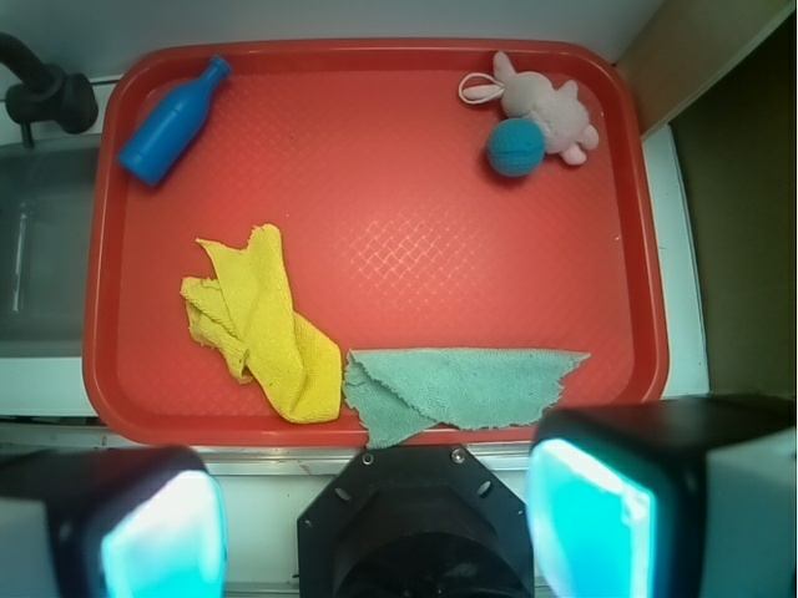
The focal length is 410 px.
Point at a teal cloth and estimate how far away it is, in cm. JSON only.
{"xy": [461, 386], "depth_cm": 28.0}
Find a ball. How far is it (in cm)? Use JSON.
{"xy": [514, 147], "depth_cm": 28.0}
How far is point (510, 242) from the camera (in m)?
0.309
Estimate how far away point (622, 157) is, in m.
0.309
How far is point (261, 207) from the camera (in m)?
0.308
